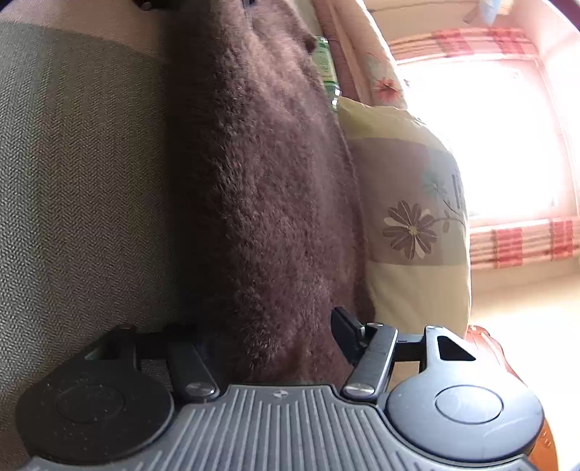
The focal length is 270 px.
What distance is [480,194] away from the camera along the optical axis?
1845mm

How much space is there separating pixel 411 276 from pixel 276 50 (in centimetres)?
38.7

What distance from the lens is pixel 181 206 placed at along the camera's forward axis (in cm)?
10.4

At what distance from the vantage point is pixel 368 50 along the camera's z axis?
1.840ft

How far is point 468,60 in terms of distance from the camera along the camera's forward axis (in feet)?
5.076

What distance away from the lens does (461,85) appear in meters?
1.673

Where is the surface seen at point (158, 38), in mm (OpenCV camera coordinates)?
(-60, -103, 92)

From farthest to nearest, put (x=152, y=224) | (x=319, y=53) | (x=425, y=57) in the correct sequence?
(x=425, y=57) → (x=319, y=53) → (x=152, y=224)

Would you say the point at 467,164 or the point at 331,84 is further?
the point at 467,164

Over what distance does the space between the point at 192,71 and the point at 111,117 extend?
0.046m

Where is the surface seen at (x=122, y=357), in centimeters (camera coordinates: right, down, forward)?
(-4.5, 3.2, 6.3)

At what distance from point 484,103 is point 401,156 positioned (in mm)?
2340

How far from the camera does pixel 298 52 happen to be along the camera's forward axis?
23.0 centimetres

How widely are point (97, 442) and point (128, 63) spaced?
0.127 m

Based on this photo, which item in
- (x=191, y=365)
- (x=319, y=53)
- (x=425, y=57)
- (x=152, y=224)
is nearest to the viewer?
(x=191, y=365)

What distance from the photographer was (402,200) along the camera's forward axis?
41.7cm

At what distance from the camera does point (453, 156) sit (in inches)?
17.54

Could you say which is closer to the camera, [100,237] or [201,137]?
[100,237]

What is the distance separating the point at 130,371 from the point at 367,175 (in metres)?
0.449

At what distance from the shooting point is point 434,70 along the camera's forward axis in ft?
5.698

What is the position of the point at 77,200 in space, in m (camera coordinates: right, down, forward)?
(-0.064, -0.015, 0.066)

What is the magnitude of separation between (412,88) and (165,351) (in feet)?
8.612
